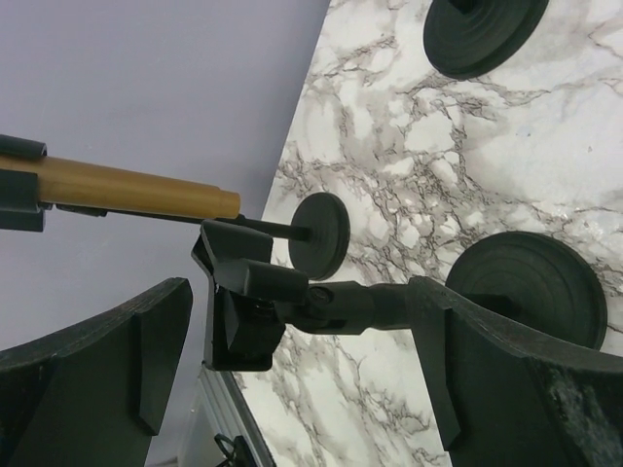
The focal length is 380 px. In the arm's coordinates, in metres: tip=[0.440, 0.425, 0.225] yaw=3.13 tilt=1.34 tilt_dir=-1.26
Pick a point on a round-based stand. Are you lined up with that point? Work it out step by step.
Round-based stand: at (472, 36)
Spot straight below the gripper: (298, 286)
Gap right in the image ≈ -0.001 m
Gap up in the image ≈ 0.225 m
Image right, in the arm's axes = (cos(yaw), sin(yaw)) = (cos(3.13), sin(3.13)) = (-1.000, 0.012)
Image up, in the arm's axes = (-sin(yaw), cos(yaw)) = (-0.012, -1.000)
Move = gap right × image right + gap up × image up = -0.001 × (-1.000, 0.012) + 0.225 × (-0.012, -1.000) = (-0.002, -0.225) m
Goal = tip + move = (0.440, 0.425) + (-0.002, -0.225) = (0.438, 0.200) m
Distance to move = √((-0.002)² + (-0.225)²) = 0.225 m
Lined up (within 0.02 m)? 0.225 ≥ 0.02, so no
